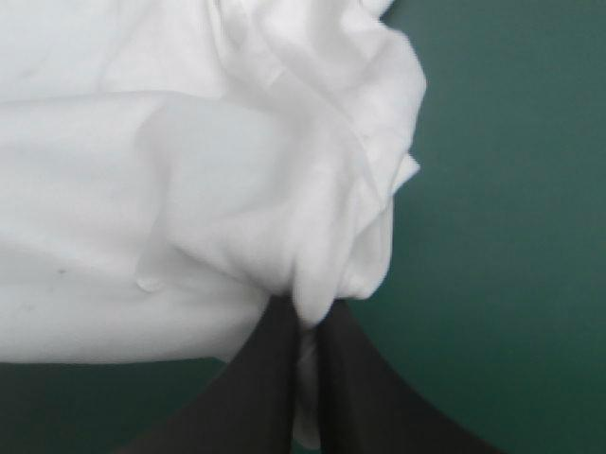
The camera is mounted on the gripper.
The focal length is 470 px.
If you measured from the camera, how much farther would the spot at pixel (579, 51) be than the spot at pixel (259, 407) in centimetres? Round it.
16
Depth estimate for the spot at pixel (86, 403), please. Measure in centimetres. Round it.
27
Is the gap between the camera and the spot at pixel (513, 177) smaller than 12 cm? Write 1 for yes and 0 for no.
0
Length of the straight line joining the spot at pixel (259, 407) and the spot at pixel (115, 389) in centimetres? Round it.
23
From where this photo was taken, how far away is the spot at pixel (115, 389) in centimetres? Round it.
27
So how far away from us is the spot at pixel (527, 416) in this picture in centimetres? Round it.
25
